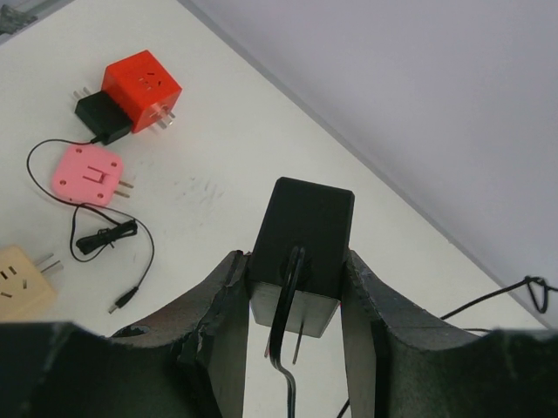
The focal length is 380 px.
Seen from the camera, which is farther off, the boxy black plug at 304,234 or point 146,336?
The boxy black plug at 304,234.

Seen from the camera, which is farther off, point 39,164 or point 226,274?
Point 39,164.

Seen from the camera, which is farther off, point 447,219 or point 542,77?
Point 447,219.

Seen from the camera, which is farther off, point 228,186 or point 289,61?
Point 289,61.

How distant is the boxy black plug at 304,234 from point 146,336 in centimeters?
Roughly 7.8 cm.

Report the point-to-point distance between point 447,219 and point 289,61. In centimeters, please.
Roughly 37.8 cm.

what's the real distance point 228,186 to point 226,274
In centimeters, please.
Roughly 41.2 cm.

